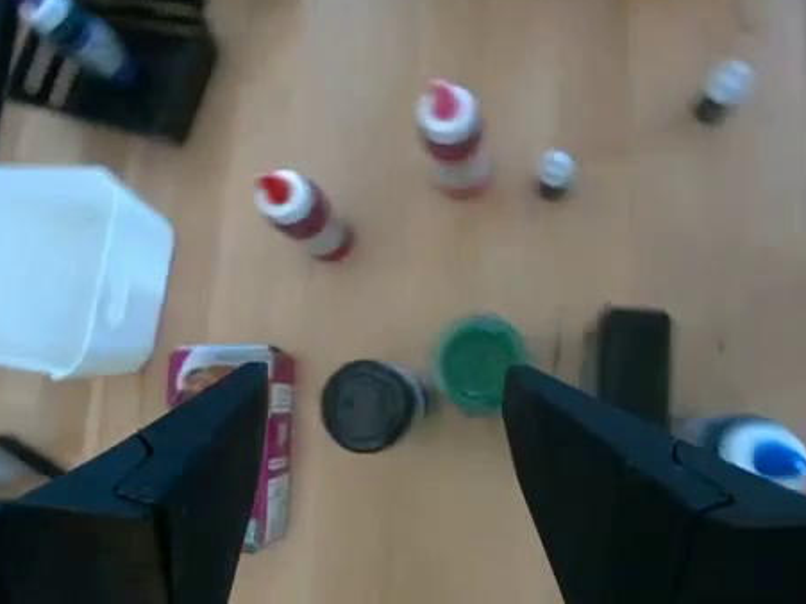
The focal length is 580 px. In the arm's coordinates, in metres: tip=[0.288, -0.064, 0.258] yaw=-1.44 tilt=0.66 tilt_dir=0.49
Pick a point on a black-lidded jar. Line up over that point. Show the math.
Black-lidded jar: at (374, 397)
Spot straight below the gripper: (465, 426)
Error right in the image ≈ -0.036 m
Error up in the image ≈ 0.012 m
Image right, in the arm's axes = (cos(yaw), sin(yaw)) = (cos(-1.44), sin(-1.44)) = (0.130, -0.991)
Image up, in the arm's axes = (-sin(yaw), cos(yaw)) = (0.991, 0.130)
Move = error right × image right + error up × image up = -0.036 × (0.130, -0.991) + 0.012 × (0.991, 0.130) = (0.007, 0.037) m
Target = tip + move = (0.288, -0.064) + (0.007, 0.037) = (0.295, -0.027) m
Distance to move = √(0.007² + 0.037²) = 0.038 m
Lined up before the move (within 0.02 m)? 0.038 ≥ 0.02, so no
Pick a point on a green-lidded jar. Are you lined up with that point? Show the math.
Green-lidded jar: at (481, 347)
Spot straight below the gripper: (465, 426)
Error right in the image ≈ 0.015 m
Error up in the image ≈ 0.032 m
Image right, in the arm's axes = (cos(yaw), sin(yaw)) = (cos(-1.44), sin(-1.44)) = (0.130, -0.991)
Image up, in the arm's axes = (-sin(yaw), cos(yaw)) = (0.991, 0.130)
Move = error right × image right + error up × image up = 0.015 × (0.130, -0.991) + 0.032 × (0.991, 0.130) = (0.034, -0.011) m
Target = tip + move = (0.288, -0.064) + (0.034, -0.011) = (0.322, -0.075) m
Distance to move = √(0.034² + (-0.011)²) = 0.036 m
Lined up (within 0.02 m)? 0.036 ≥ 0.02, so no
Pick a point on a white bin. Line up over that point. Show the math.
White bin: at (45, 249)
Spot straight below the gripper: (465, 426)
Error right in the image ≈ -0.329 m
Error up in the image ≈ 0.146 m
Image right, in the arm's axes = (cos(yaw), sin(yaw)) = (cos(-1.44), sin(-1.44)) = (0.130, -0.991)
Image up, in the arm's axes = (-sin(yaw), cos(yaw)) = (0.991, 0.130)
Move = error right × image right + error up × image up = -0.329 × (0.130, -0.991) + 0.146 × (0.991, 0.130) = (0.102, 0.345) m
Target = tip + move = (0.288, -0.064) + (0.102, 0.345) = (0.390, 0.281) m
Distance to move = √(0.102² + 0.345²) = 0.360 m
Lined up before the move (within 0.02 m)? 0.360 ≥ 0.02, so no
